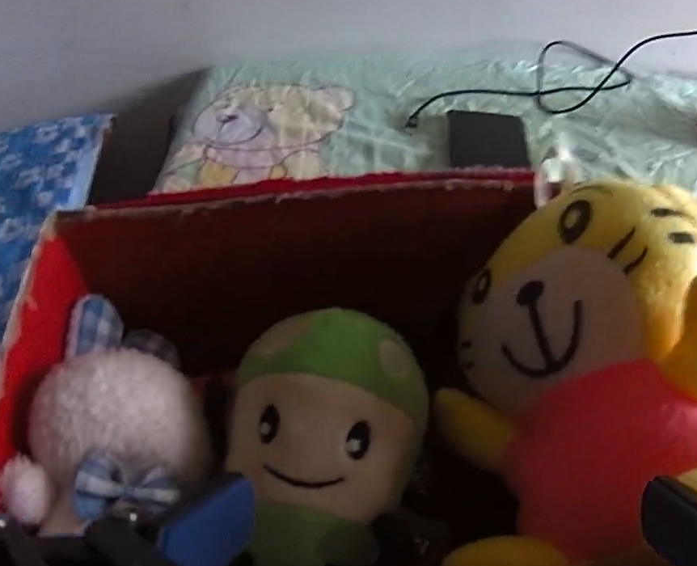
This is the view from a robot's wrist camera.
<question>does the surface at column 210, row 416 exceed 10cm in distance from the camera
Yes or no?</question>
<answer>Yes.</answer>
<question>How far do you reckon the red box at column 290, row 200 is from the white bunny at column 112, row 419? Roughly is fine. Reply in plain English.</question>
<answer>The real-world distance between the red box at column 290, row 200 and the white bunny at column 112, row 419 is approximately 12cm.</answer>
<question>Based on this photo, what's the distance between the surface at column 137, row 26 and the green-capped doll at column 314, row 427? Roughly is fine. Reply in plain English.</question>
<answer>The actual distance between the surface at column 137, row 26 and the green-capped doll at column 314, row 427 is close to 58cm.</answer>
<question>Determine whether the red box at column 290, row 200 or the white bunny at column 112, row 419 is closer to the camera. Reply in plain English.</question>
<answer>The red box at column 290, row 200 and the white bunny at column 112, row 419 differ in depth, and the closer of them is the white bunny.</answer>
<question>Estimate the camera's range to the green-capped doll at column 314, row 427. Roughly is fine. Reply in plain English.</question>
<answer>The depth of the green-capped doll at column 314, row 427 is 20cm.</answer>
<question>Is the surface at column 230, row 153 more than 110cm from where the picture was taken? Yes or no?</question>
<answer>No.</answer>
